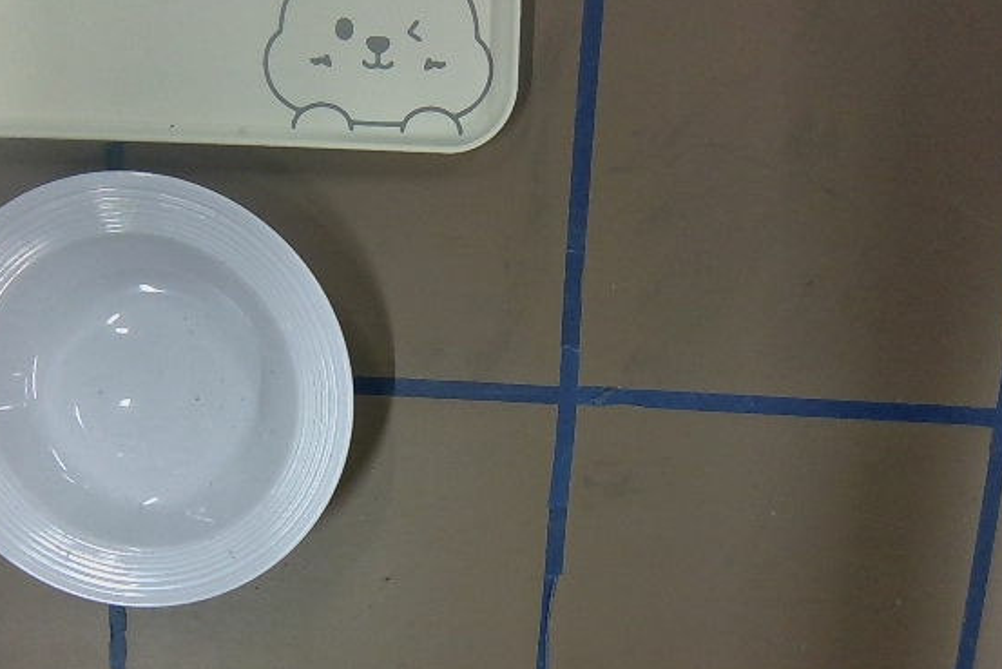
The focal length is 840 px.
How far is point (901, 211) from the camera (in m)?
0.437
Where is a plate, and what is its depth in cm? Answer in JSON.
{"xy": [133, 379], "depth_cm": 45.3}
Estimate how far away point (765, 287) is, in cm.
44.4
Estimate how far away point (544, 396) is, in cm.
45.5
